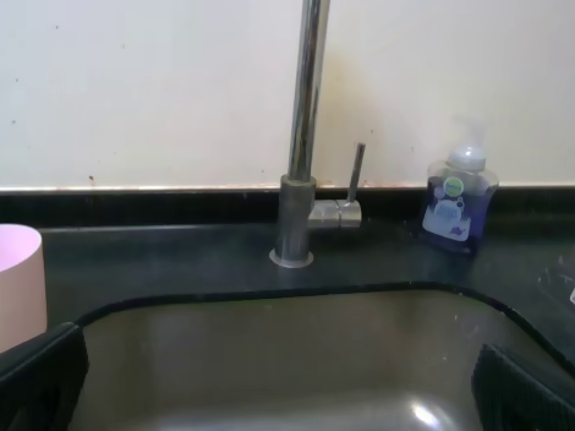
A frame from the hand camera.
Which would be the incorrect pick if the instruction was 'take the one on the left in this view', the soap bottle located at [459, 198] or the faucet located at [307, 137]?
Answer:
the soap bottle
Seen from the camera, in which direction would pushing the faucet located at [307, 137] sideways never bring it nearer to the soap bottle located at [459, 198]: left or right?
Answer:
left
